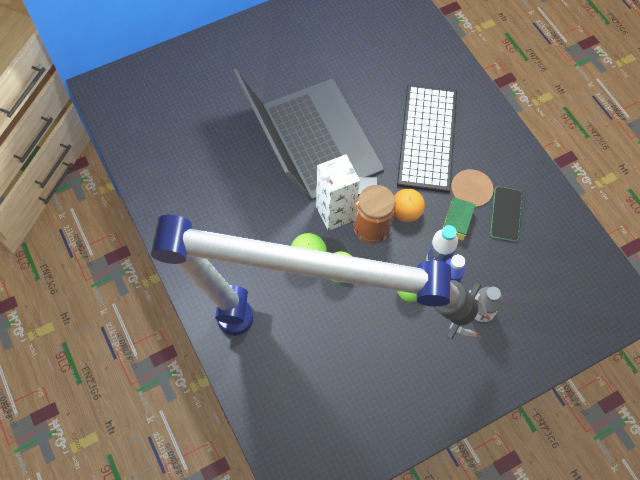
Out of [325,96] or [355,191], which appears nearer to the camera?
[355,191]

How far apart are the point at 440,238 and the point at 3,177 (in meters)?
1.325

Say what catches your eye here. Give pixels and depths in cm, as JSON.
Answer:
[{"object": "laptop", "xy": [313, 132], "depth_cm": 188.2}, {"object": "phone", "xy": [506, 214], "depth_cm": 180.0}]

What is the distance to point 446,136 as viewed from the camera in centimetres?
187.9

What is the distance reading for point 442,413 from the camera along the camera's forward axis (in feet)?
5.268

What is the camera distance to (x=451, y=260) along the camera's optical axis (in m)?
1.631

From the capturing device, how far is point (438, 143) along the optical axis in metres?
1.870

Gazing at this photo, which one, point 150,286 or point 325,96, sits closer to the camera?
point 325,96

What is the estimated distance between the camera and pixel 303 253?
1.321m

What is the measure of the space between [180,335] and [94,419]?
1.164 feet

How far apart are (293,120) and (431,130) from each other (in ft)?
1.157

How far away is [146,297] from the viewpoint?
239.4 cm

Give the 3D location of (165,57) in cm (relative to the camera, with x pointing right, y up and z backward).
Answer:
(-41.4, 48.9, -198.5)

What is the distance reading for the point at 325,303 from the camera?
1705 millimetres

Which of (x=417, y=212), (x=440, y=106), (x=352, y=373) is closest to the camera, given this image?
(x=352, y=373)

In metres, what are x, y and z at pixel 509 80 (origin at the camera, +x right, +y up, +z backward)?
(0.710, 0.598, -2.777)

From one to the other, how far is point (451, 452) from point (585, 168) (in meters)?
1.122

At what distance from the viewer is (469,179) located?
6.047 feet
